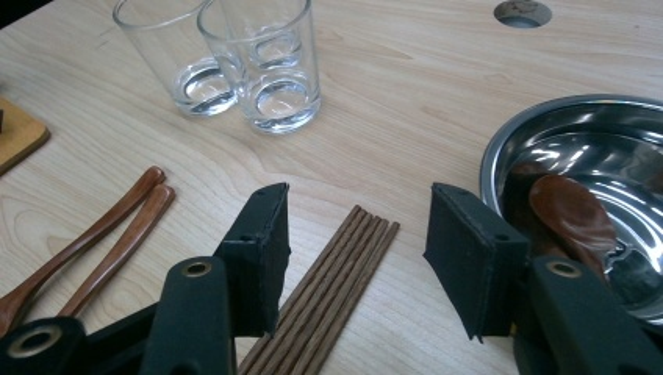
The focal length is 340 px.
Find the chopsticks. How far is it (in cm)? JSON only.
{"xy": [329, 300], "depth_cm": 18.4}
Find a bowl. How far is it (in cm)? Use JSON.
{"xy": [624, 147], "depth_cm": 18.4}
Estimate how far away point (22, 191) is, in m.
0.264
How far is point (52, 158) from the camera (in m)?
0.281
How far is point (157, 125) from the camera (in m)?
0.288
